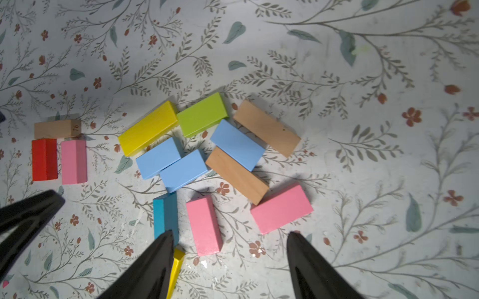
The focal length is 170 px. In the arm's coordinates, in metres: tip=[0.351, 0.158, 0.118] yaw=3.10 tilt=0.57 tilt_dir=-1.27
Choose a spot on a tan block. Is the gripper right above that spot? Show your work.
Tan block: pixel (58, 129)
Where the gripper would land: (251, 201)
Gap right in the image ≈ -0.290 m
Gap up in the image ≈ 0.084 m
Image right, in the arm's axes = (cos(yaw), sin(yaw)) = (cos(3.10), sin(3.10)) = (-0.999, 0.042)
Image up, in the arm's axes = (-sin(yaw), cos(yaw)) = (-0.042, -0.999)
Move = gap right * image right + gap up * image up = -0.290 * (-0.999, 0.042) + 0.084 * (-0.042, -0.999) = (0.286, -0.096) m
New position = tip + move = (0.351, 0.158) + (0.286, -0.096) = (0.637, 0.062) m
Length of the move = sqrt(0.286^2 + (-0.096)^2) = 0.302 m
Lined up (within 0.02 m)? 0.302 >= 0.02, so no
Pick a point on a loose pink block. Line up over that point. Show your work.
Loose pink block: pixel (204, 225)
Where the gripper would land: (251, 201)
Gap right in the image ≈ -0.055 m
Gap up in the image ≈ -0.029 m
Image right, in the arm's axes = (cos(yaw), sin(yaw)) = (cos(3.10), sin(3.10)) = (-0.999, 0.042)
Image up, in the arm's axes = (-sin(yaw), cos(yaw)) = (-0.042, -0.999)
Move = gap right * image right + gap up * image up = -0.055 * (-0.999, 0.042) + (-0.029) * (-0.042, -0.999) = (0.056, 0.027) m
New position = tip + move = (0.351, 0.158) + (0.056, 0.027) = (0.407, 0.185) m
Length of the move = sqrt(0.056^2 + 0.027^2) = 0.062 m
Lined up before the move (within 0.02 m)? 0.062 >= 0.02, so no
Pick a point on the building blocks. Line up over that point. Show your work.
Building blocks: pixel (234, 144)
Where the gripper would land: (251, 201)
Gap right in the image ≈ -0.018 m
Gap up in the image ≈ 0.059 m
Image right, in the arm's axes = (cos(yaw), sin(yaw)) = (cos(3.10), sin(3.10)) = (-0.999, 0.042)
Image up, in the arm's axes = (-sin(yaw), cos(yaw)) = (-0.042, -0.999)
Move = gap right * image right + gap up * image up = -0.018 * (-0.999, 0.042) + 0.059 * (-0.042, -0.999) = (0.016, -0.060) m
New position = tip + move = (0.351, 0.158) + (0.016, -0.060) = (0.367, 0.098) m
Length of the move = sqrt(0.016^2 + (-0.060)^2) = 0.062 m
Lined up before the move (within 0.02 m)? 0.062 >= 0.02, so no
